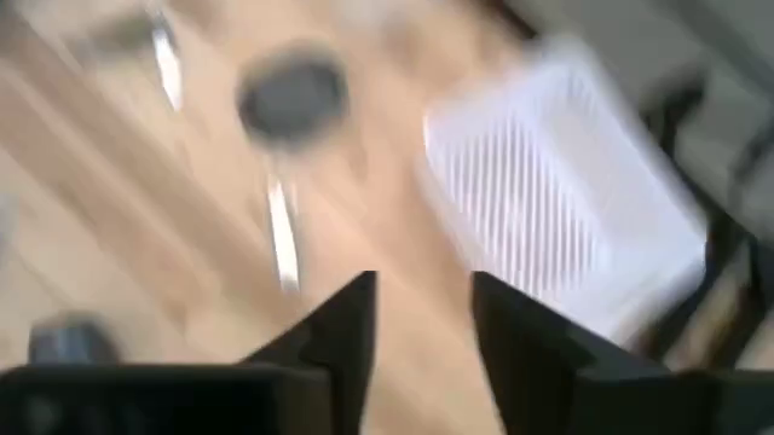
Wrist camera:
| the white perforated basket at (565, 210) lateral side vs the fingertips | right |
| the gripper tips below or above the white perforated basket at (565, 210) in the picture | below |
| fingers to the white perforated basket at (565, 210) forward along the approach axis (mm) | 233 |
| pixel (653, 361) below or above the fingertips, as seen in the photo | below |
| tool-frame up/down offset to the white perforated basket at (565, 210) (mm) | down: 59 |
